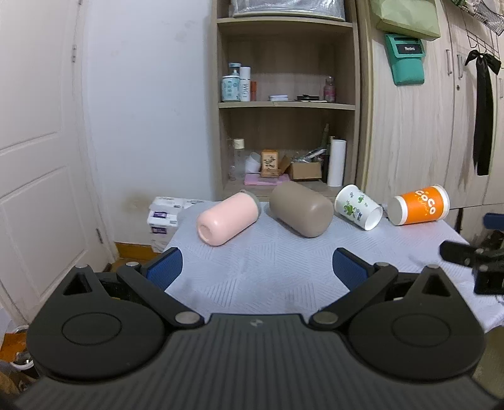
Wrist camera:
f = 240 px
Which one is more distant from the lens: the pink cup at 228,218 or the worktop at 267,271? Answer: the pink cup
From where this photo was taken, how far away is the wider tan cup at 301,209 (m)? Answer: ~0.385 meters
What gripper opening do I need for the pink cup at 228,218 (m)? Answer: ~0.063 meters
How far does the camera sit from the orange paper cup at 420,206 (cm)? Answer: ~39.8 centimeters
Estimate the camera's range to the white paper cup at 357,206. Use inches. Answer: ~16.4 inches
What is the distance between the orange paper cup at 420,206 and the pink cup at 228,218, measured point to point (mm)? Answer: ~387 millimeters
